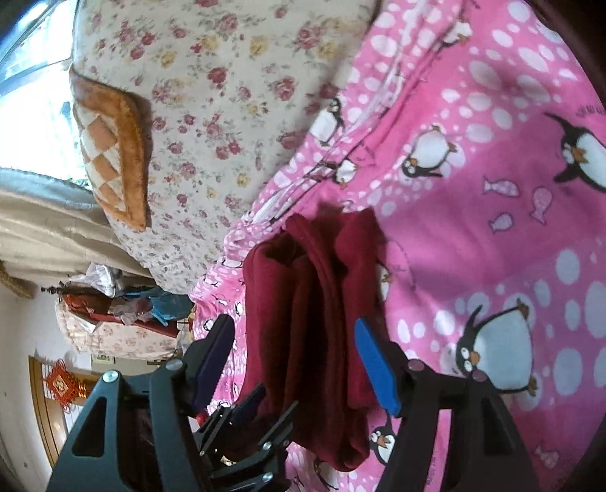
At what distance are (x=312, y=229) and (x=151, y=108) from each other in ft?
1.021

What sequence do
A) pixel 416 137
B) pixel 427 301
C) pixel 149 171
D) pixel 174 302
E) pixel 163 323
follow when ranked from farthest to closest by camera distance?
pixel 174 302
pixel 163 323
pixel 149 171
pixel 416 137
pixel 427 301

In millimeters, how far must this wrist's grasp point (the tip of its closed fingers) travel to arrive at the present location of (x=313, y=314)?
65

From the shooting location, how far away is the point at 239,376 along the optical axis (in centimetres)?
52.6

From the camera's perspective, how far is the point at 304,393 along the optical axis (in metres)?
0.173

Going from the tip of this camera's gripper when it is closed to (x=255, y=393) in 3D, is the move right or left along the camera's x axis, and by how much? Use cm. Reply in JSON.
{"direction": "left", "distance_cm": 3.3}

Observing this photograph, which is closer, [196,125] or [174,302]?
[196,125]

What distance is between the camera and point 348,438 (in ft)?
0.459

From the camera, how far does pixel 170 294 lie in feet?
3.811

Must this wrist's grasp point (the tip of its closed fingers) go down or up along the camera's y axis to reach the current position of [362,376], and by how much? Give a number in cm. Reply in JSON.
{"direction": "down", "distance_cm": 4.3}

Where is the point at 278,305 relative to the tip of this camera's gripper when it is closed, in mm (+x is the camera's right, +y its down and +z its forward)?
(-13, 3, 63)

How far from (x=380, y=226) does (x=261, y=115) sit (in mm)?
176

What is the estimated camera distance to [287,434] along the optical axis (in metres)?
0.139

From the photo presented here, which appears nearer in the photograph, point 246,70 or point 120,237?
point 246,70

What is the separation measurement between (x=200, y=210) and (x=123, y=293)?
1.174 meters

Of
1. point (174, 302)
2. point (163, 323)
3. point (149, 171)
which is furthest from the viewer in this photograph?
point (174, 302)

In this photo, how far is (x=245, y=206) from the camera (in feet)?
1.095

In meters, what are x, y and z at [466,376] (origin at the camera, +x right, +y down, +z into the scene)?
(0.091, 0.062, 0.085)

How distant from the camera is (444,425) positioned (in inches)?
3.32

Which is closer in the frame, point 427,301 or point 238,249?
point 427,301

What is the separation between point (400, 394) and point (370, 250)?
120mm

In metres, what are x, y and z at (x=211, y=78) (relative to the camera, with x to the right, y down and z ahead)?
(-0.102, -0.227, 0.214)

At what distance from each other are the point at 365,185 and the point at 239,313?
50.6 cm

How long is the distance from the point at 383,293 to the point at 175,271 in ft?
2.571

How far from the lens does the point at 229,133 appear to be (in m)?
0.260

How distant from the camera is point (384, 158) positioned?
182 millimetres

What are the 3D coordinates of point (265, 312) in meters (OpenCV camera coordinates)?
(-0.023, 0.045, 0.192)
